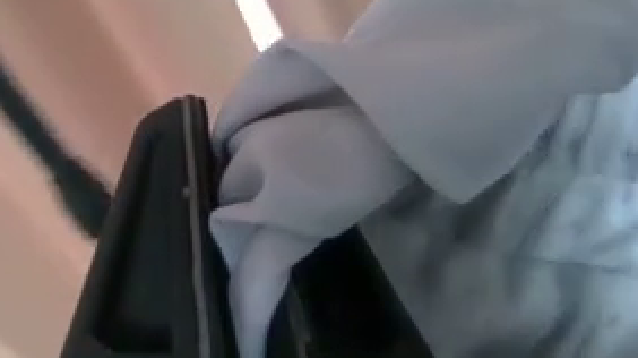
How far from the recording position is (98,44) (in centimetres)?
61.9

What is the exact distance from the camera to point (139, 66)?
64.5 cm

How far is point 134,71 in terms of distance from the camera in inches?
25.53

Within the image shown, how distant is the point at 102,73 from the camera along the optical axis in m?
0.636

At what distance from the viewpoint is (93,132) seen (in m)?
0.661

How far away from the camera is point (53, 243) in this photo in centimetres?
75.0

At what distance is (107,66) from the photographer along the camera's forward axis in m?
0.637

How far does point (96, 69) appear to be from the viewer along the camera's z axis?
631mm
